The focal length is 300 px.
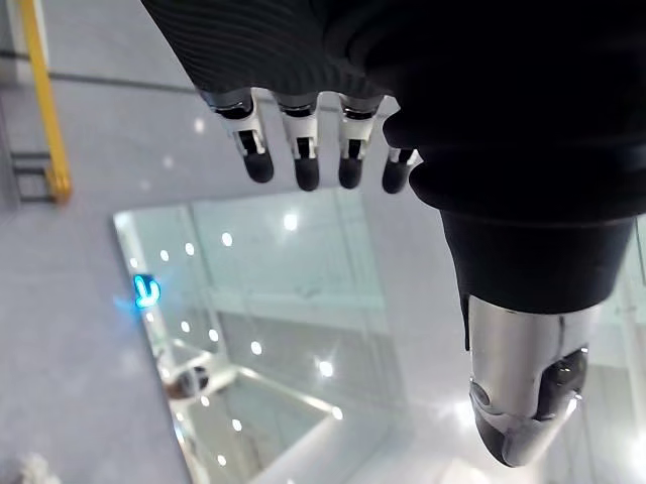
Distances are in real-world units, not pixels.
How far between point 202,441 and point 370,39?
62.4 centimetres

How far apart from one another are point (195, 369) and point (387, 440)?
62.8 cm

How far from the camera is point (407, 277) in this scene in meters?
1.011

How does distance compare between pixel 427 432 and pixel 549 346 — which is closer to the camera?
pixel 549 346

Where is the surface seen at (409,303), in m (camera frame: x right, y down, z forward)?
(0.257, 0.167, 1.007)

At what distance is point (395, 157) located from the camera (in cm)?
17.3

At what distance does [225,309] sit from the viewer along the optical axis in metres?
0.585

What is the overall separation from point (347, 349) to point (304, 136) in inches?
29.24

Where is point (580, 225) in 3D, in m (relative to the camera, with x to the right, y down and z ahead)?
(0.038, -0.004, 0.047)

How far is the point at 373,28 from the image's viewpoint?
45 millimetres

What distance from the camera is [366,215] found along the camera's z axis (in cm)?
91.0

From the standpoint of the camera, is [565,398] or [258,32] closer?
[258,32]

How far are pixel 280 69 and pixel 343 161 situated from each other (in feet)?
0.384

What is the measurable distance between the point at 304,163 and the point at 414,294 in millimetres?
926

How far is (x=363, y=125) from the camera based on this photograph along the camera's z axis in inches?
5.79

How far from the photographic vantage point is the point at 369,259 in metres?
0.908

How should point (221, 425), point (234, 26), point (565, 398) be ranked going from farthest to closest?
point (221, 425), point (565, 398), point (234, 26)

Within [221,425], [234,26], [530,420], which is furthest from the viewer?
[221,425]

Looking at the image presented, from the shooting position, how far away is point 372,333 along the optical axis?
0.881m

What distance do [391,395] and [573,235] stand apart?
96.6 centimetres

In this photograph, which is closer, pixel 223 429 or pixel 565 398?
pixel 565 398

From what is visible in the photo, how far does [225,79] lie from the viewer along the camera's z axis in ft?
0.230

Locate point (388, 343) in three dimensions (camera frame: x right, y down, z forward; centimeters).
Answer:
(17.1, 27.5, 92.0)
